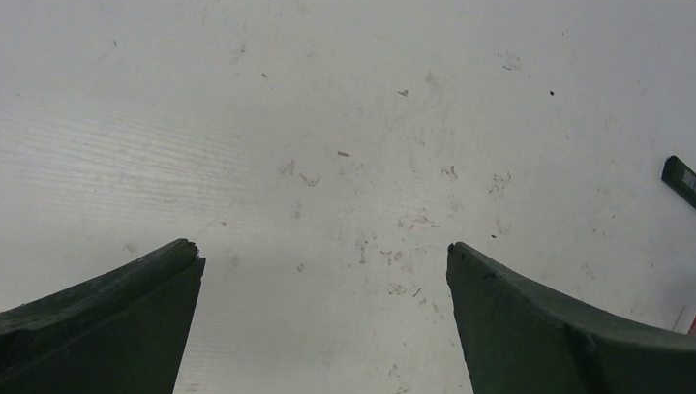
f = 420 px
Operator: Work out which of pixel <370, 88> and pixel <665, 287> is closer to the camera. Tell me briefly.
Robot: Comparing pixel <370, 88> and pixel <665, 287>, the smaller distance from the camera belongs to pixel <370, 88>.
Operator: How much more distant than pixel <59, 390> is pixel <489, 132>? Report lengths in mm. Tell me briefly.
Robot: The extra depth of pixel <489, 132> over pixel <59, 390> is 394 mm.
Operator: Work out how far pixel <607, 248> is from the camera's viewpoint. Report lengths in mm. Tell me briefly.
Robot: In camera coordinates, pixel <607, 248> has a depth of 550 mm.
